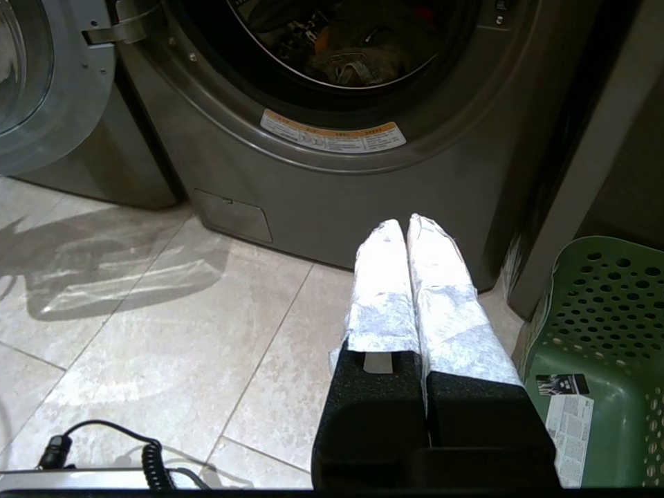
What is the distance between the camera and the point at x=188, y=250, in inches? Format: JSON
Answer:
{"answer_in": 41.5}
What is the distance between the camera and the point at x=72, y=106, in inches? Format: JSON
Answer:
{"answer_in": 27.6}
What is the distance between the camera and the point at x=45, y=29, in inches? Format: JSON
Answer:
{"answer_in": 24.4}
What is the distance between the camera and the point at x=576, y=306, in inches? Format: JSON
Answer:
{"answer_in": 27.3}
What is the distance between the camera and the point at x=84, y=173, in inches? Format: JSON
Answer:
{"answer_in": 42.6}
